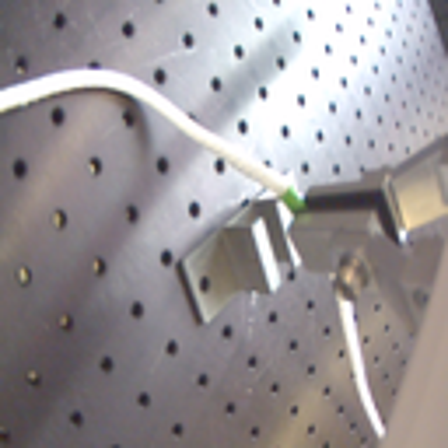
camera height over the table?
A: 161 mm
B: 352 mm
A
